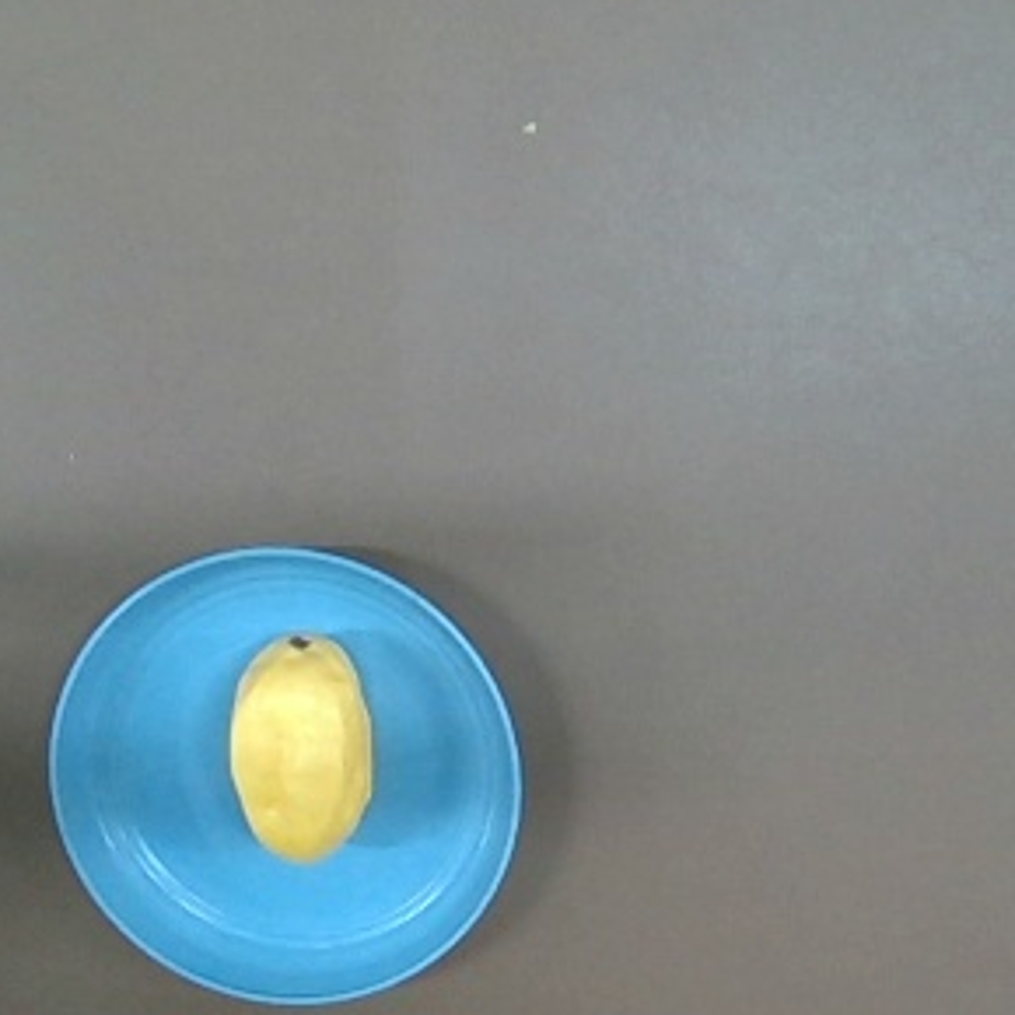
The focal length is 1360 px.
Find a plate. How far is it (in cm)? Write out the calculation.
Pixel: (239, 922)
Endpoints: (54, 775), (519, 775)
Size in pixels = 519 − 54 = 465 px
Actual size ≈ 19.6 cm
Depth = focal length × actual size / size in pixels = 1360 × 19.6 / 465 = 57.3 cm
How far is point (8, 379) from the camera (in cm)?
55.7
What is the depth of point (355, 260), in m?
0.545
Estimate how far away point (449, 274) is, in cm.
54.5
